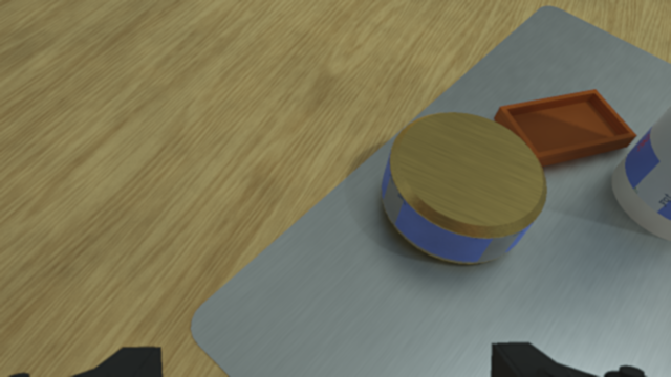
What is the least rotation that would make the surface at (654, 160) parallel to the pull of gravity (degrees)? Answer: 0
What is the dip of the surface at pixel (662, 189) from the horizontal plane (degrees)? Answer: 90
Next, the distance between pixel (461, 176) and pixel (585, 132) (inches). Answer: 5.1
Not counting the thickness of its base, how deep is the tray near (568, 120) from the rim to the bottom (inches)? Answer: 0.3
